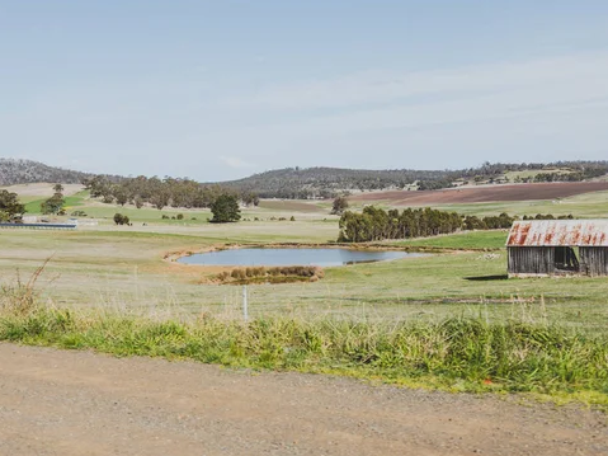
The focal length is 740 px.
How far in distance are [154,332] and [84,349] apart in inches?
53.7

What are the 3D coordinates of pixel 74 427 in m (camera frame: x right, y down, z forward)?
(-2.86, 2.48, 9.18)

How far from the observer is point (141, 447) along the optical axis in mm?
8377

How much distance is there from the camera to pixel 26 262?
58.4m

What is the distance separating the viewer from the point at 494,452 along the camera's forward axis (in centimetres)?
790

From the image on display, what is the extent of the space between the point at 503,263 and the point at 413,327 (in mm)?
48036

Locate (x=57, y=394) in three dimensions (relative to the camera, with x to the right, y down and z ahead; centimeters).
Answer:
(-359, 243, 1076)

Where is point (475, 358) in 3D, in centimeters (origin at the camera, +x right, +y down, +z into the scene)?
(271, 207, 1166)

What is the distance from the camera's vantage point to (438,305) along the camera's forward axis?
93.2 feet

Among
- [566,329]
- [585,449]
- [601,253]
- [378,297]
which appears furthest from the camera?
[601,253]

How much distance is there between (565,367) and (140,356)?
7274 mm

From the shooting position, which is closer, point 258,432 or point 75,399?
point 258,432

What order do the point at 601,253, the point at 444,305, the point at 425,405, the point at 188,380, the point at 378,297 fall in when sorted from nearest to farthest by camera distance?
the point at 425,405
the point at 188,380
the point at 444,305
the point at 378,297
the point at 601,253

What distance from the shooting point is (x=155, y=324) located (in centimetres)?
1496

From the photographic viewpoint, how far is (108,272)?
53.7 m

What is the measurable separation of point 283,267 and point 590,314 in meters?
42.6

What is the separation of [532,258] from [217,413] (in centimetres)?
4143

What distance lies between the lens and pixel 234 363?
1240 cm

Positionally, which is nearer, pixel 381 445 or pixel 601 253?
pixel 381 445

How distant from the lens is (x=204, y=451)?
323 inches

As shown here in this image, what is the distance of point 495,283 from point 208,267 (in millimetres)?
29031

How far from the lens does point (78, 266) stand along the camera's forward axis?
189ft

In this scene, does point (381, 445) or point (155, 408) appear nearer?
point (381, 445)
